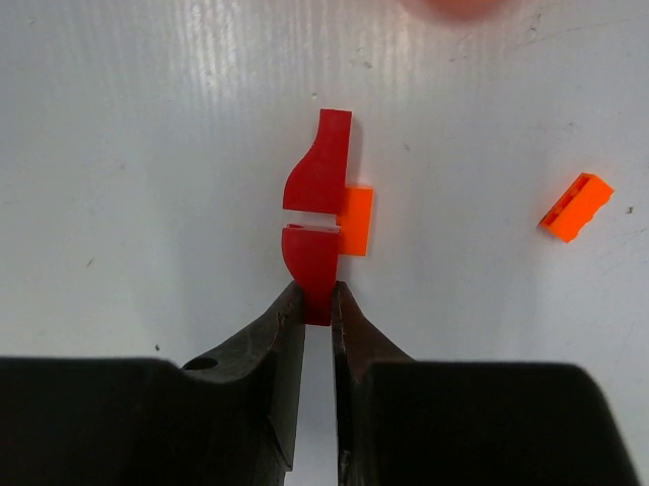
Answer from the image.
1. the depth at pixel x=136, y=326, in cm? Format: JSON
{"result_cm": 15.8}
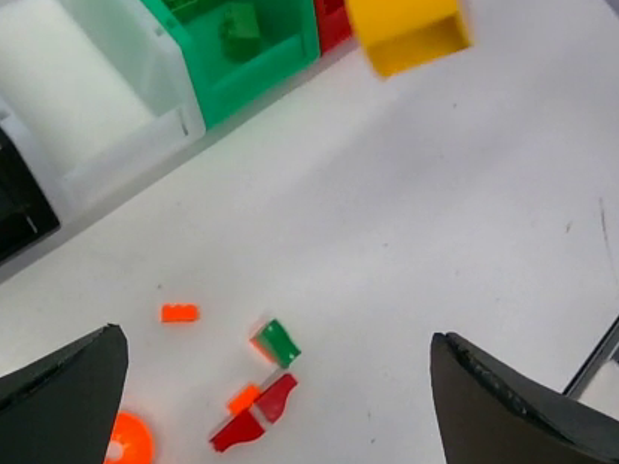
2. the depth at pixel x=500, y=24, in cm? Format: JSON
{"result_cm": 61.1}
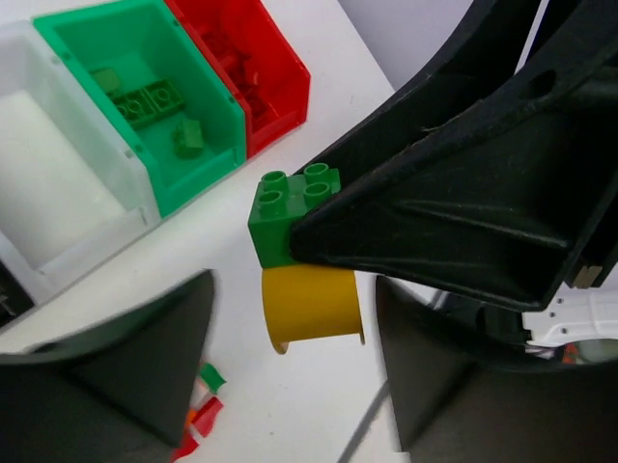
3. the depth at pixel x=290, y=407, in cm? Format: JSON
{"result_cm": 42.9}
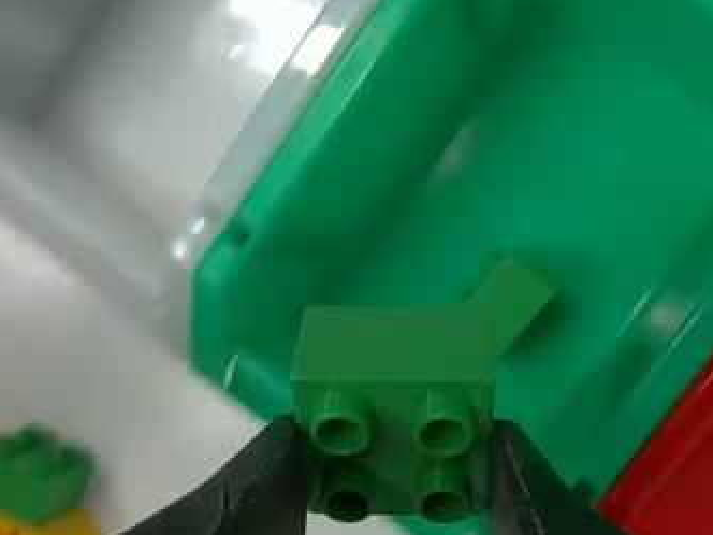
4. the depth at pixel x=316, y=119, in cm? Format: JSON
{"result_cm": 22.3}
